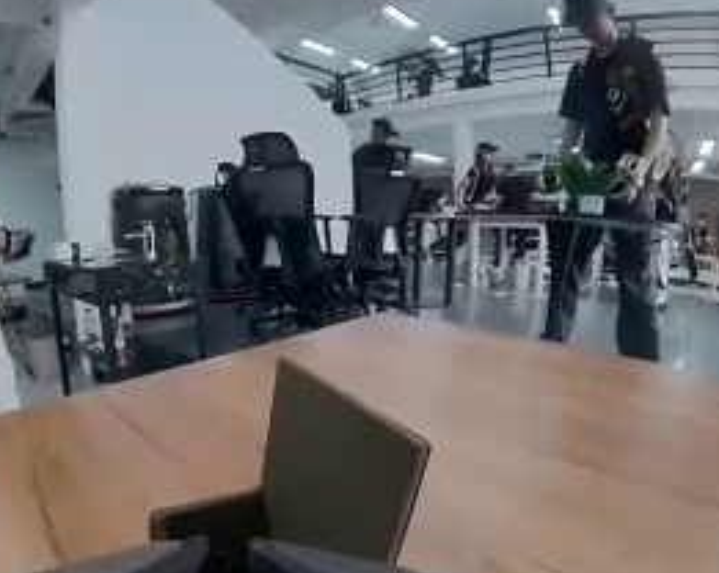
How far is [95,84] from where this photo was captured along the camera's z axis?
8.041 ft

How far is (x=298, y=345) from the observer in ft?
2.49

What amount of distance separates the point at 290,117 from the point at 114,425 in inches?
182.28

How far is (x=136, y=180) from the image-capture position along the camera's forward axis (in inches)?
111.83

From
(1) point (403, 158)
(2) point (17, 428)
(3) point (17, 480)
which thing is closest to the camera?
(3) point (17, 480)

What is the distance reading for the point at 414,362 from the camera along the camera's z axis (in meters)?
0.68

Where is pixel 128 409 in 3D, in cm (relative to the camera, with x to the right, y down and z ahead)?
(-28.4, 15.2, 44.6)

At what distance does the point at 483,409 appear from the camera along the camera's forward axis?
51.0cm

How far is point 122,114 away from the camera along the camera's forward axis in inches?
105.98

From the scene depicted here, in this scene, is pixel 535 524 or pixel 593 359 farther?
pixel 593 359

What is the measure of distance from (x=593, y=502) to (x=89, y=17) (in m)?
3.59

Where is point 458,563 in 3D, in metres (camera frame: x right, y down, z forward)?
(0.076, 0.180, 0.250)

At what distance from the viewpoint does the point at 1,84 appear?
311.3 cm

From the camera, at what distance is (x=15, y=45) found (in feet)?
8.79

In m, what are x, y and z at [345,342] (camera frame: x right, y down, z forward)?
(-0.024, 0.106, 0.790)

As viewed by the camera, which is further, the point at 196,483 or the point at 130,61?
the point at 130,61

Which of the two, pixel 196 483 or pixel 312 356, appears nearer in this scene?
pixel 196 483

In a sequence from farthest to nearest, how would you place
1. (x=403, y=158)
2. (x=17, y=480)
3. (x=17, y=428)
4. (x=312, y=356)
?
(x=403, y=158) → (x=312, y=356) → (x=17, y=428) → (x=17, y=480)

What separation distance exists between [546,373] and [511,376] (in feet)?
0.21

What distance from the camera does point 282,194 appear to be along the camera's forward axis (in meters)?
1.97

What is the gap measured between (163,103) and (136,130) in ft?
1.28

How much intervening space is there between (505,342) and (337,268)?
1.53 meters

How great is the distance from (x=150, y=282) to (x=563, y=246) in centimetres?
149.4
